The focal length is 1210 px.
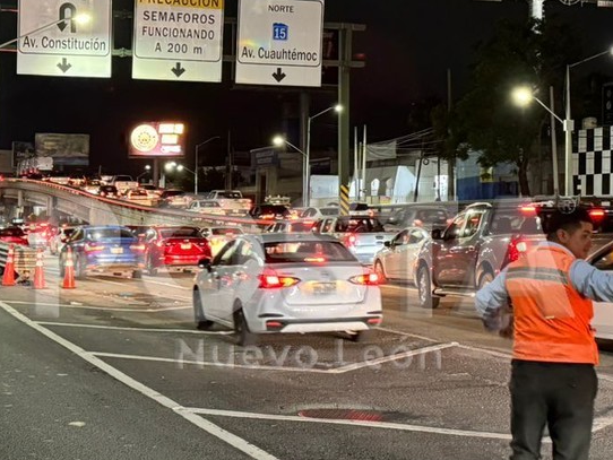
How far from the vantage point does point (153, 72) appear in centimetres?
3431

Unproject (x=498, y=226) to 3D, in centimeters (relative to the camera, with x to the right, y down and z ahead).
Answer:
(326, -6, 2059)

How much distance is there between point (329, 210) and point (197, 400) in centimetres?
3793

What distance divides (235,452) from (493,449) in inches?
69.1

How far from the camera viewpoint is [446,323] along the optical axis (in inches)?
680

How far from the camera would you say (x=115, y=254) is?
30310mm

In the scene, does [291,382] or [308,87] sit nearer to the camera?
[291,382]

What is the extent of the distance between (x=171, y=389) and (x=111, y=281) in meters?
17.4

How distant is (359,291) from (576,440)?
8.72 meters

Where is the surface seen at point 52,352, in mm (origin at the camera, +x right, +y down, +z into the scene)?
(-2832, 1357, 13560)

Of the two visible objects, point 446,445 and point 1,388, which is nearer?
point 446,445

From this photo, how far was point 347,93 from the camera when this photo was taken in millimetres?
36176

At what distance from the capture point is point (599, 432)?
29.2ft

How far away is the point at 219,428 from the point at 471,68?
187 ft

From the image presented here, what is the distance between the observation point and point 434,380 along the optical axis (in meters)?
11.7

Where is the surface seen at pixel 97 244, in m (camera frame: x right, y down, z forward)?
(-5.27, 0.36, 30.53)

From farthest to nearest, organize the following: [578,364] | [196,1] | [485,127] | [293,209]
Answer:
[485,127] > [293,209] > [196,1] > [578,364]

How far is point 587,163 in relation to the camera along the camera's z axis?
59.1 metres

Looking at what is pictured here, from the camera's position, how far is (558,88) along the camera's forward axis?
6331 cm

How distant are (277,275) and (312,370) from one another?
1.70 metres

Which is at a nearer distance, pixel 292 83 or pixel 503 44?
pixel 292 83

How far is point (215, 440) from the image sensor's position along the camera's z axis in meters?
8.51

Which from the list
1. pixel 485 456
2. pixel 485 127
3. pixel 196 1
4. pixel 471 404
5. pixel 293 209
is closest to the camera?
pixel 485 456
